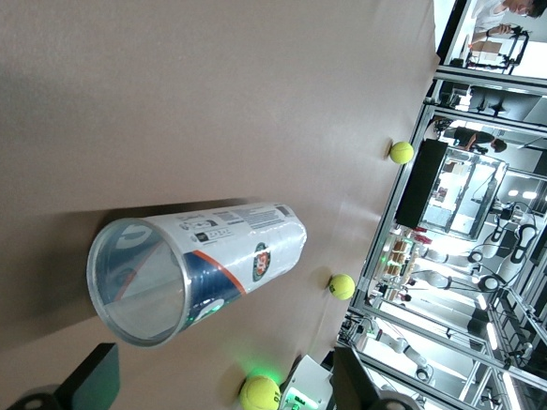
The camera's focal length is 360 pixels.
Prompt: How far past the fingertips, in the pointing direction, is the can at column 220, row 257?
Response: ~0.072 m

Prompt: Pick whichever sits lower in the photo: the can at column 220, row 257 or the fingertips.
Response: The fingertips

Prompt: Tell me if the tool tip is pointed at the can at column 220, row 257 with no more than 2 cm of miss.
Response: No

